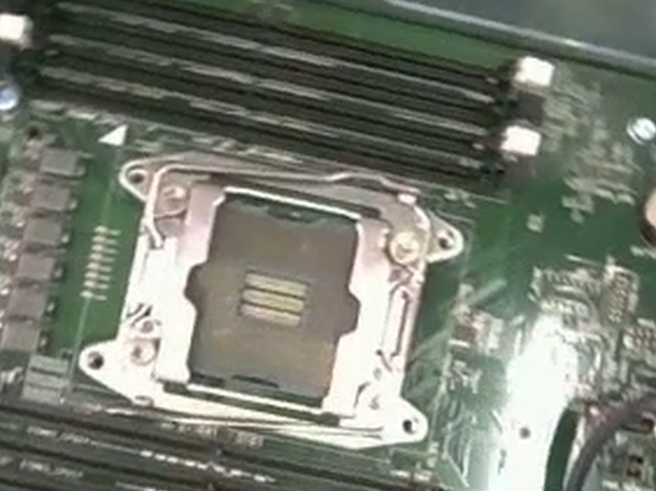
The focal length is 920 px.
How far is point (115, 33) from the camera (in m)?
0.270
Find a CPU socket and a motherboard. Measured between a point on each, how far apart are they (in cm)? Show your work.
CPU socket: pixel (275, 280), depth ~ 27.1 cm
Motherboard: pixel (187, 303), depth ~ 26.4 cm
Offset across the image ~ 2.6 cm
Depth offset = 27.1 - 26.4 = 0.7 cm
Distance = sqrt(offset across the image**2 + depth offset**2) = sqrt(2.6**2 + 0.7**2) = 2.7 cm
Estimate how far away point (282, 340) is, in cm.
27.0
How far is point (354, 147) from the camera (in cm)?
27.2
